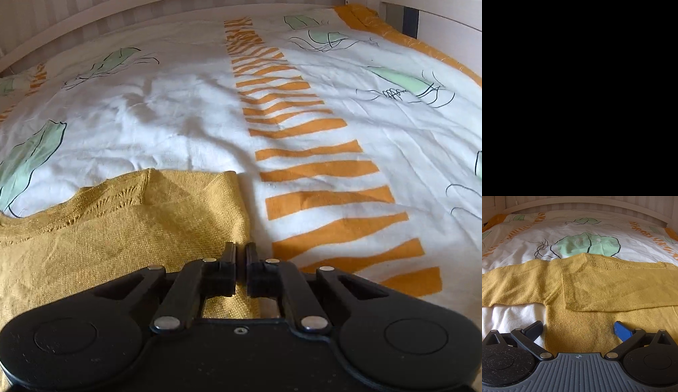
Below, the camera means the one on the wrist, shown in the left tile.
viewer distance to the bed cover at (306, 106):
10 inches.
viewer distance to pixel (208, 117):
10 inches.
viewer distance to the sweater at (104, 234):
6 inches.
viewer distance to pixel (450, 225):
5 inches.
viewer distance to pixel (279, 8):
29 inches.
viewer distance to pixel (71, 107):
16 inches.
